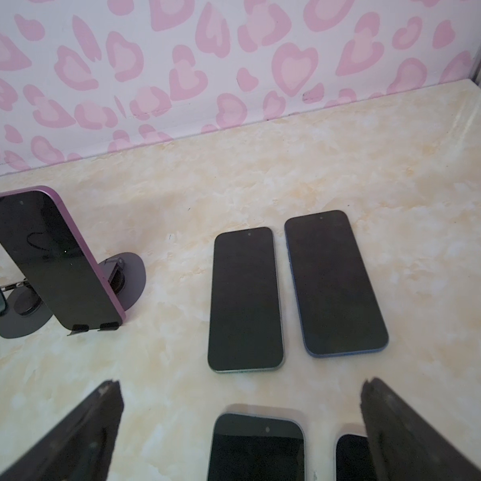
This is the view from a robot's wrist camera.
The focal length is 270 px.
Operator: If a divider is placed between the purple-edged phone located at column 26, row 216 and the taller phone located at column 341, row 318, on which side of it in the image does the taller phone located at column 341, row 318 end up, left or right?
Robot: right
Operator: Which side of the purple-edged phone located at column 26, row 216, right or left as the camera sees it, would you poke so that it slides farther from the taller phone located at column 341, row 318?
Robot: right
